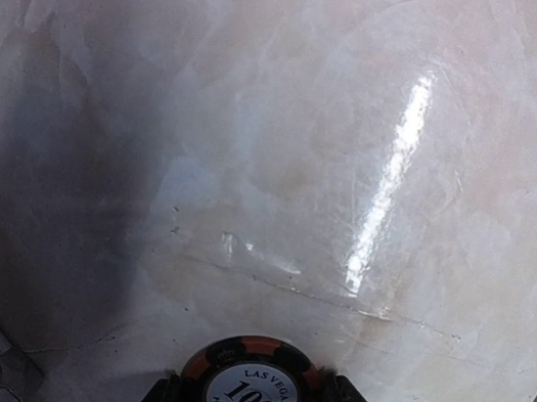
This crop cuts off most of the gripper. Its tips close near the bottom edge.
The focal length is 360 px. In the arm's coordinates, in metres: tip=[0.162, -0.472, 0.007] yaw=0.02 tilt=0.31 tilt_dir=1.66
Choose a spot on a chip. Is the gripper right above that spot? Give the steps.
Chip: at (251, 386)
Going straight down, the gripper lands at: (250, 394)
Error right in the picture: about 0.000 m
Error up in the picture: about 0.004 m
Picture right, in the arm's axes = (cos(yaw), sin(yaw)) = (cos(0.02), sin(0.02)) = (1.000, 0.020)
Picture up, in the arm's axes = (-sin(yaw), cos(yaw)) = (-0.020, 1.000)
Move = error right * picture right + error up * picture up = 0.000 * (1.000, 0.020) + 0.004 * (-0.020, 1.000) = (0.000, 0.004) m
Target = tip + move = (0.162, -0.472) + (0.000, 0.004) = (0.162, -0.468) m
Length of the move = sqrt(0.000^2 + 0.004^2) = 0.004 m
Lined up (within 0.02 m)? 0.004 < 0.02, so yes
